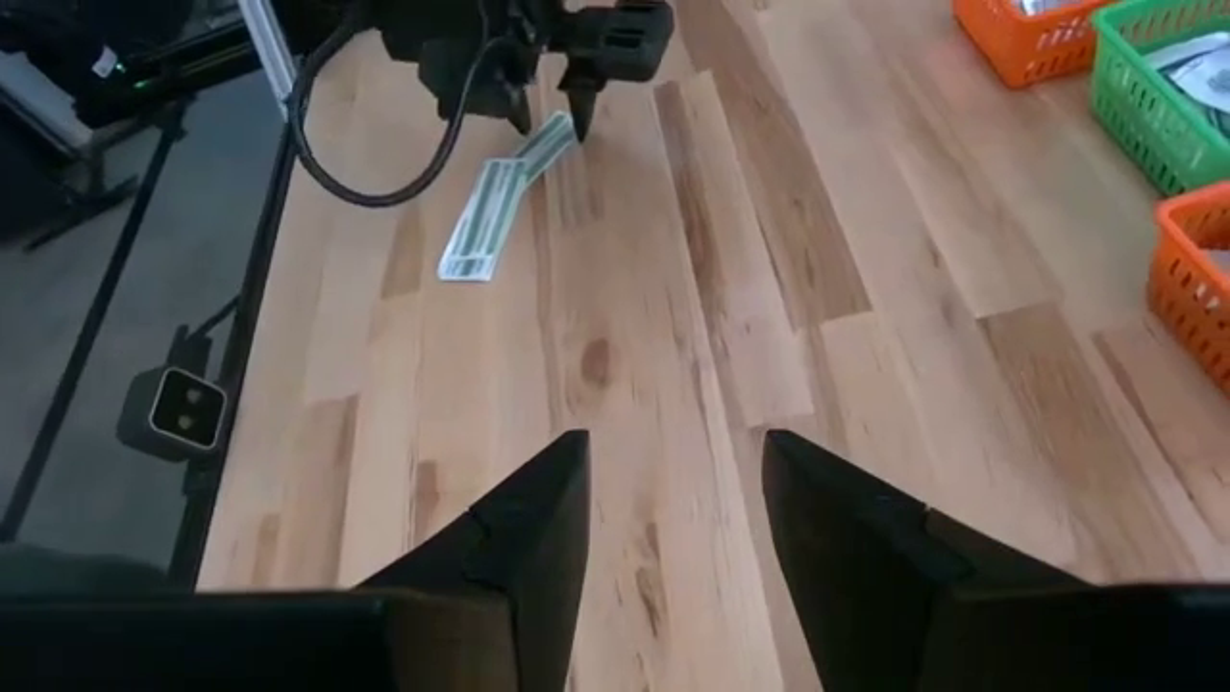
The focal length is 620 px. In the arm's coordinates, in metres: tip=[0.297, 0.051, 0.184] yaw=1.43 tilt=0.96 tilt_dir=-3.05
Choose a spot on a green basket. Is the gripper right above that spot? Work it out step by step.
Green basket: pixel (1156, 123)
Spot straight below the gripper: (792, 617)
Error right in the image ≈ 0.203 m
Error up in the image ≈ 0.206 m
Image right, in the arm's axes = (cos(yaw), sin(yaw)) = (cos(1.43), sin(1.43)) = (0.140, 0.990)
Image up, in the arm's axes = (-sin(yaw), cos(yaw)) = (-0.990, 0.140)
Move = error right × image right + error up × image up = 0.203 × (0.140, 0.990) + 0.206 × (-0.990, 0.140) = (-0.176, 0.230) m
Goal = tip + move = (0.297, 0.051) + (-0.176, 0.230) = (0.121, 0.281) m
Length of the move = √((-0.176)² + 0.230²) = 0.290 m
Lined up (within 0.02 m)? 0.290 ≥ 0.02, so no
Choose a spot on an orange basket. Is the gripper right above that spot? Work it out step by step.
Orange basket: pixel (1188, 281)
Spot straight below the gripper: (792, 617)
Error right in the image ≈ 0.180 m
Error up in the image ≈ 0.116 m
Image right, in the arm's axes = (cos(yaw), sin(yaw)) = (cos(1.43), sin(1.43)) = (0.140, 0.990)
Image up, in the arm's axes = (-sin(yaw), cos(yaw)) = (-0.990, 0.140)
Move = error right × image right + error up × image up = 0.180 × (0.140, 0.990) + 0.116 × (-0.990, 0.140) = (-0.090, 0.194) m
Goal = tip + move = (0.297, 0.051) + (-0.090, 0.194) = (0.207, 0.245) m
Length of the move = √((-0.090)² + 0.194²) = 0.214 m
Lined up (within 0.02 m)? 0.214 ≥ 0.02, so no
